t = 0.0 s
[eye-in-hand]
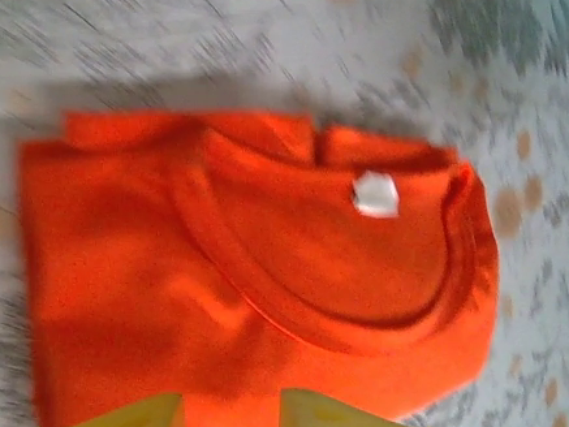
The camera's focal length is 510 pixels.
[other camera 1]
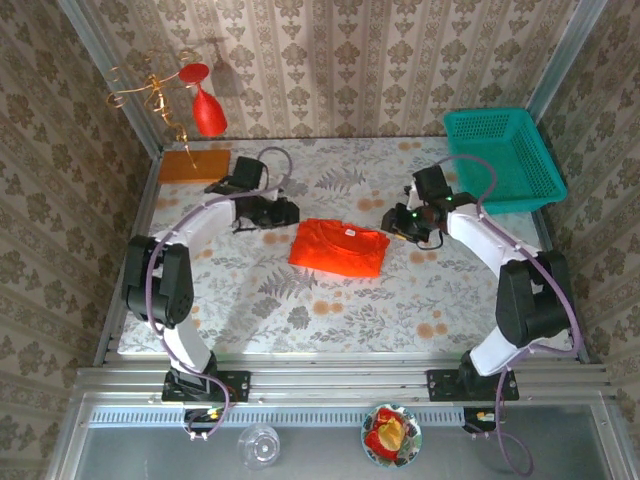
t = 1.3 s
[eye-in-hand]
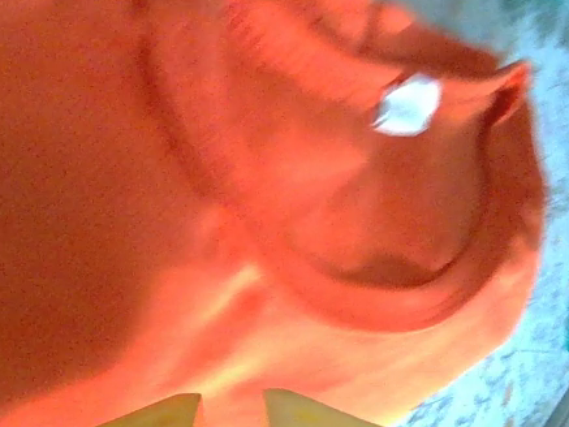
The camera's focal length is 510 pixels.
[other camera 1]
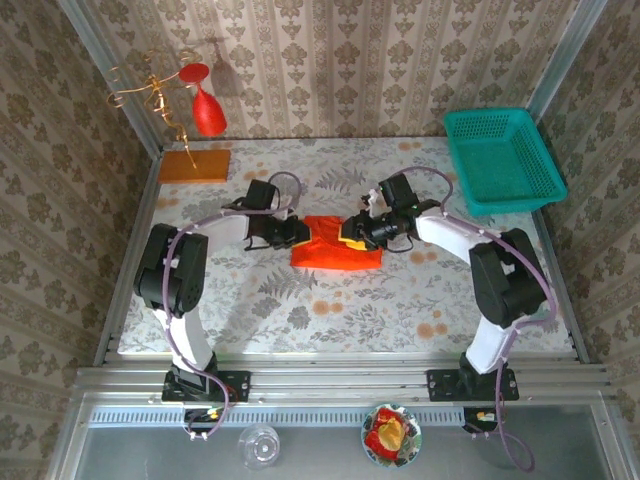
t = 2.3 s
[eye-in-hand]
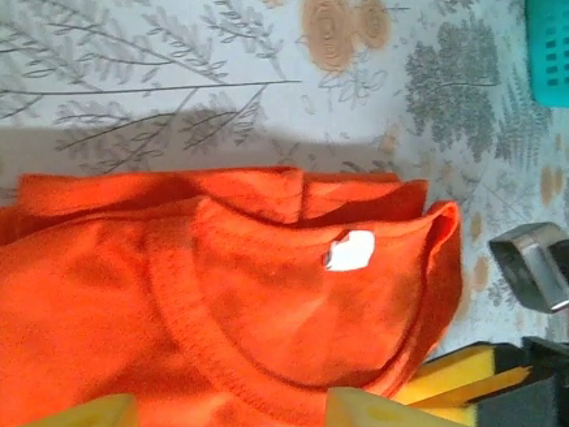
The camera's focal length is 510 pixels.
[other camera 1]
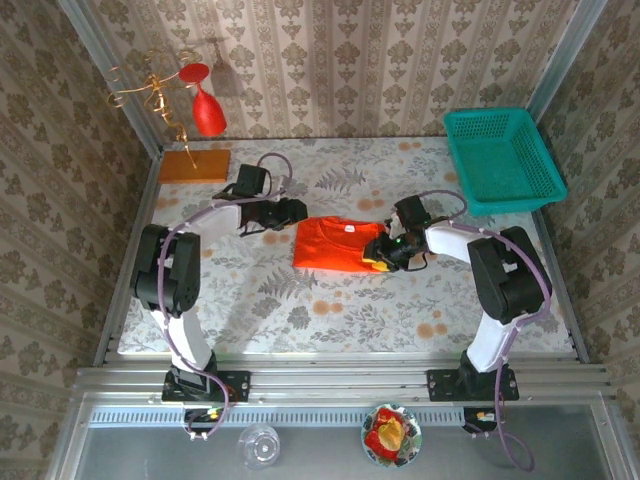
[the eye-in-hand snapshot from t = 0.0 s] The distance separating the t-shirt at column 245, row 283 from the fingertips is 10 cm.
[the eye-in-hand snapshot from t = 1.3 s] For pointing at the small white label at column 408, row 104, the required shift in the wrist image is up.
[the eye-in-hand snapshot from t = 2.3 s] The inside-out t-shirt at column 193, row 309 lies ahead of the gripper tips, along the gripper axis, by 6 cm.
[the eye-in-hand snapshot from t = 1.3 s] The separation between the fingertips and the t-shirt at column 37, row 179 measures 6 cm.
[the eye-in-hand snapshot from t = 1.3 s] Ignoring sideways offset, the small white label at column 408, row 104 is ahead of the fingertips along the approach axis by 9 cm.
